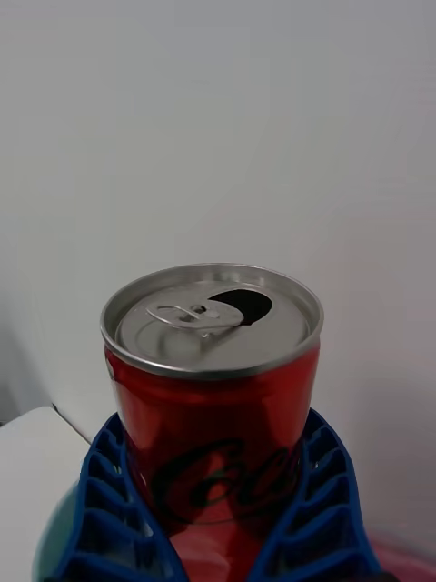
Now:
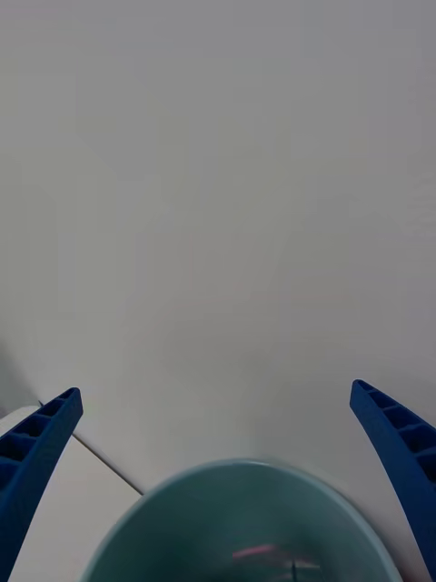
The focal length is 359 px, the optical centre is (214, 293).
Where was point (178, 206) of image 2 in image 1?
[149, 239]
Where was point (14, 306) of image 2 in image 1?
[36, 315]
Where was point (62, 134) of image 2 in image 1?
[75, 183]
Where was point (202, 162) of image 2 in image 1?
[162, 210]
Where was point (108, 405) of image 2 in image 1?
[106, 400]
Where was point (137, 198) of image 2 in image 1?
[124, 232]
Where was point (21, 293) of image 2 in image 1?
[42, 304]
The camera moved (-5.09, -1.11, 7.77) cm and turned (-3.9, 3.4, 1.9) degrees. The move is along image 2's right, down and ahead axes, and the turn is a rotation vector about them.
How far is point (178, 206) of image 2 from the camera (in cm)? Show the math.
Match in image 1: (149, 239)
Lens distortion: small
Without the rotation = (149, 239) rotated by (3.9, -3.4, -1.9) degrees = (124, 215)
Shift in x = 124 - 178 = -54 px
Pixels from centre = 124 - 214 = -90 px
Depth = (focal length · move right - pixels from centre · move ahead) / shift = (359 · (-5.09) - (-90) · 7.77) / (-54) = (-1827.31 - (-699.3)) / (-54) = -1128.01 / (-54) = 20.9 cm
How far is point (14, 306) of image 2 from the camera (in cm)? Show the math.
Match in image 1: (36, 315)
Lens distortion: small
Without the rotation = (36, 315) rotated by (3.9, -3.4, -1.9) degrees = (10, 297)
Shift in y = 297 - 306 = -9 px, too small to triangulate
Estimated depth ≈ 51.1 cm
